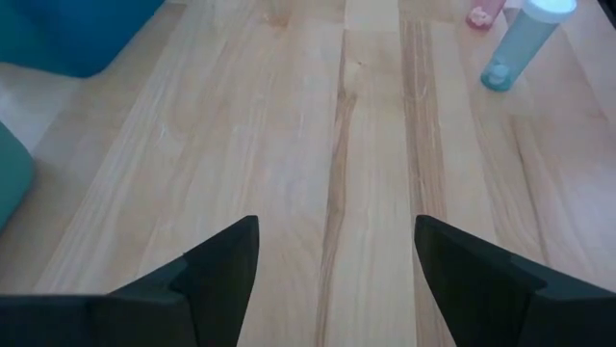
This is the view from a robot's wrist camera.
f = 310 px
Which side would I find the pink translucent bottle on relative to my fingers, left or right? -> Right
Do you know how far the fingertips are from the blue bin at (64,37) in inches? -> 8.5 inches
How much approach distance remains between the fingertips and the white cap at (544,13) in inches? -> 3.9 inches
